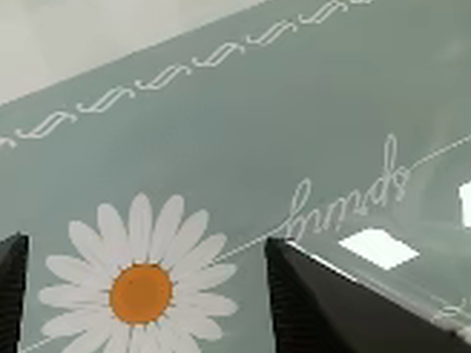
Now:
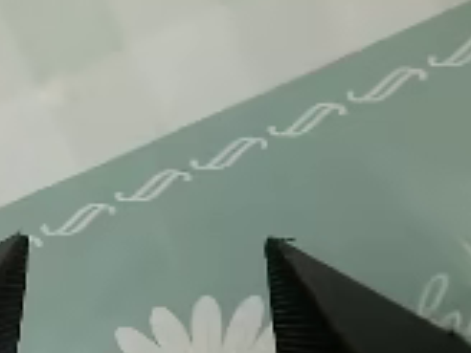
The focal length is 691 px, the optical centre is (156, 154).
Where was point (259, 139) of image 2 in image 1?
[185, 67]
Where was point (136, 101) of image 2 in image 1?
[98, 30]
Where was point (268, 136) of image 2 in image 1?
[192, 65]
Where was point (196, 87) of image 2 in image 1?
[142, 23]
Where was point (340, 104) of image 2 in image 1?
[240, 45]
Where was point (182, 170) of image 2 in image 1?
[128, 88]
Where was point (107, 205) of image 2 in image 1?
[70, 114]
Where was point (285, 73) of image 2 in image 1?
[204, 18]
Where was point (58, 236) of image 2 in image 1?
[30, 138]
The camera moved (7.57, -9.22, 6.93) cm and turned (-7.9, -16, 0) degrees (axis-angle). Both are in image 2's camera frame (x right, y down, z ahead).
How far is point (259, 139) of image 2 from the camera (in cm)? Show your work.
In image 1: (185, 67)
Lens distortion: small
With the camera's turn undone = (185, 67) rotated by (7.9, 16, 0) degrees = (390, -40)
Parallax in y = -40 - 139 = -179 px
Pixels from centre = -40 - 154 = -194 px
Depth = (focal length * move down - pixels from centre * move ahead) / parallax = (691 * (-9.22) - (-194) * 6.93) / (-179) = (-6371.02 - (-1344.42)) / (-179) = -5026.6 / (-179) = 28.1 cm
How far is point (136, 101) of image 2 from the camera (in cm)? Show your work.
In image 1: (98, 30)
Lens distortion: small
With the camera's turn undone = (98, 30) rotated by (7.9, 16, 0) degrees = (295, -75)
Parallax in y = -75 - 101 = -176 px
Pixels from centre = -75 - 154 = -229 px
Depth = (focal length * move down - pixels from centre * move ahead) / parallax = (691 * (-9.22) - (-229) * 6.93) / (-176) = (-6371.02 - (-1586.97)) / (-176) = -4784.05 / (-176) = 27.2 cm
